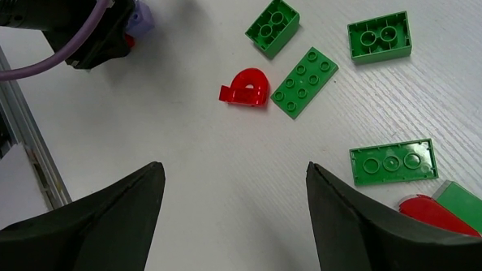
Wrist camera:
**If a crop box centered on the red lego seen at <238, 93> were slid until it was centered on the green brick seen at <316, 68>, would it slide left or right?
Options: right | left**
right

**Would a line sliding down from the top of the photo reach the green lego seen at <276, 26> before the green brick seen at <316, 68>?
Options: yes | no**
yes

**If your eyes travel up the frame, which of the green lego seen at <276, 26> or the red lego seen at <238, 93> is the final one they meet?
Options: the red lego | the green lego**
the green lego

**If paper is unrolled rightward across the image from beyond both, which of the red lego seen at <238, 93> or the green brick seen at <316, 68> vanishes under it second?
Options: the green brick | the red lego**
the green brick

